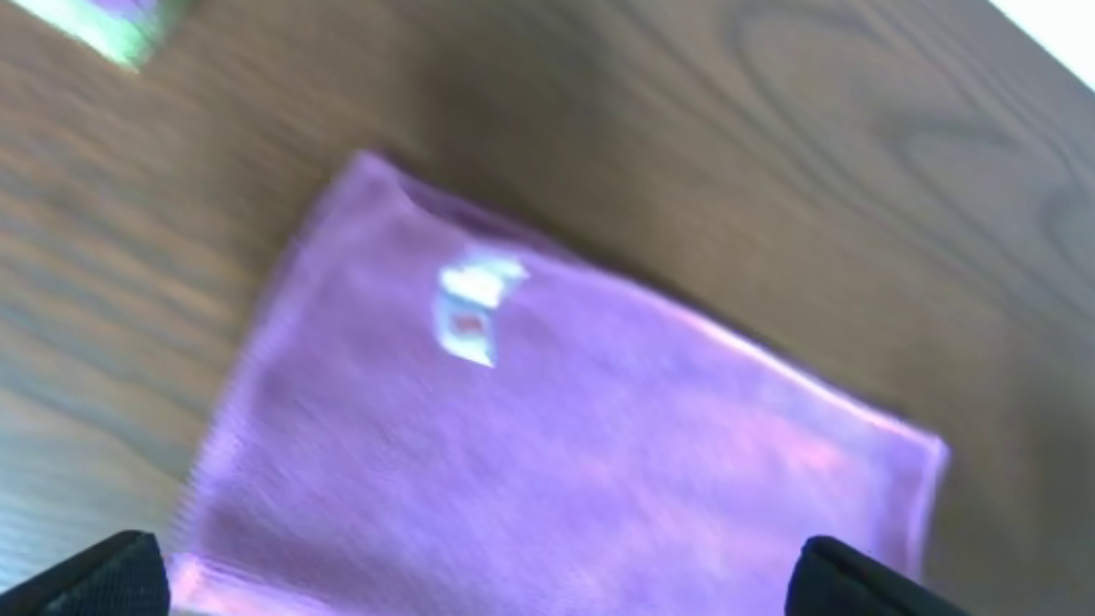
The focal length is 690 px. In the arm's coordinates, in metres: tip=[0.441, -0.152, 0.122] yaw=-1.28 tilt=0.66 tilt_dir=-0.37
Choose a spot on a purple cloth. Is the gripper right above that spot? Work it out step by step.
Purple cloth: pixel (522, 524)
Where the gripper would land: (290, 452)
Error right in the picture ≈ 0.083 m
Error up in the picture ≈ -0.030 m
Picture right, in the arm's axes = (cos(yaw), sin(yaw)) = (cos(-1.28), sin(-1.28)) = (0.287, -0.958)
Picture up, in the arm's axes = (-sin(yaw), cos(yaw)) = (0.958, 0.287)
Move = error right × picture right + error up × picture up = 0.083 × (0.287, -0.958) + (-0.030) × (0.958, 0.287) = (-0.005, -0.088) m
New position = tip + move = (0.441, -0.152) + (-0.005, -0.088) = (0.436, -0.240) m
Distance to move = √((-0.005)² + (-0.088)²) = 0.088 m
Lined up (within 0.02 m)? 0.088 ≥ 0.02, so no
